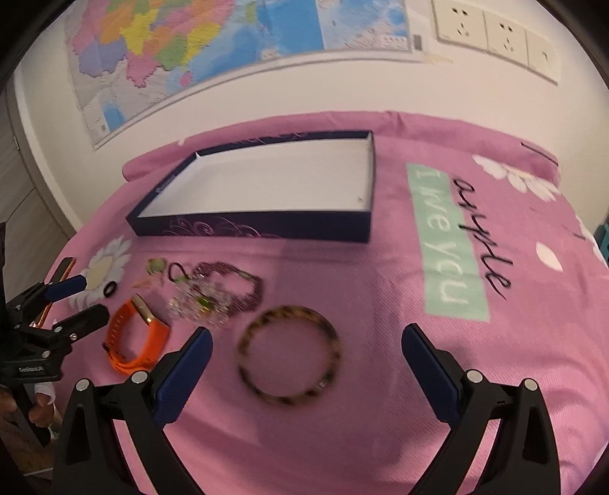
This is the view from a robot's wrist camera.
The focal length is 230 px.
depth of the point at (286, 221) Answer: 7.1 inches
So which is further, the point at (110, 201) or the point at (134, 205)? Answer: the point at (110, 201)
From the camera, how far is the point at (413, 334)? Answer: 3.7 inches
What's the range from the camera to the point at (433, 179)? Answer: 8.5 inches
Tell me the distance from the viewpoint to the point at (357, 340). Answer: 5.1 inches
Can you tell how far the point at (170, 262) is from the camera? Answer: 8.1 inches
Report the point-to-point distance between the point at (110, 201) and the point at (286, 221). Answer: 20.4 inches
